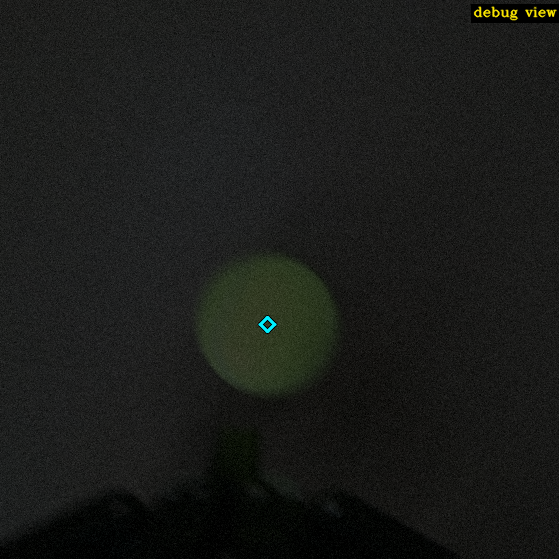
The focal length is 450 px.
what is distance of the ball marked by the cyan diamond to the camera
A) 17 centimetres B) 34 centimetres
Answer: A
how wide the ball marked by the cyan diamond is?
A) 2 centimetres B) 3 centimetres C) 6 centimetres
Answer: C
